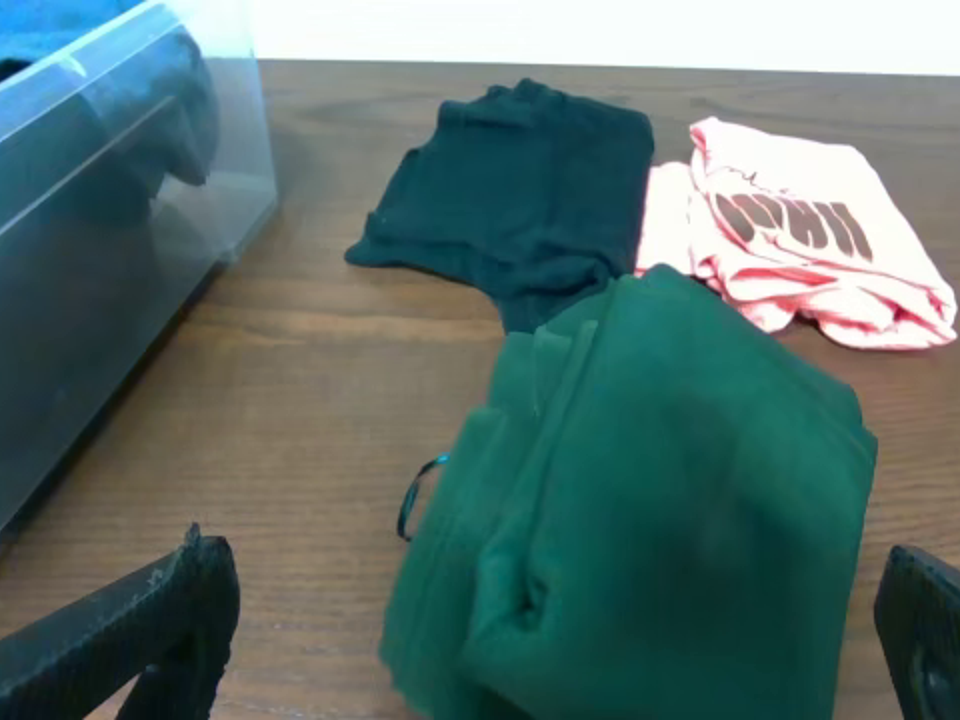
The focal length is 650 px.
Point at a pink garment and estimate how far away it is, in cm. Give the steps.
Location: (773, 221)
Opposite edges: (646, 205), (932, 264)
Apparent size = sqrt((932 - 646)**2 + (264 - 205)**2) = 292 px
Actual size ~ 15.7 cm
Depth = focal length * actual size / apparent size = 650 * 15.7 / 292 = 34.9 cm
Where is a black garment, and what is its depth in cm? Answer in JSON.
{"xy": [507, 213], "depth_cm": 36.4}
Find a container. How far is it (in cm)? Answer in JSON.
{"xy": [97, 169], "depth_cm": 24.3}
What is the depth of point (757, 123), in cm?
50.0
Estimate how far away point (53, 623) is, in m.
0.068
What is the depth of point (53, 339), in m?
0.238
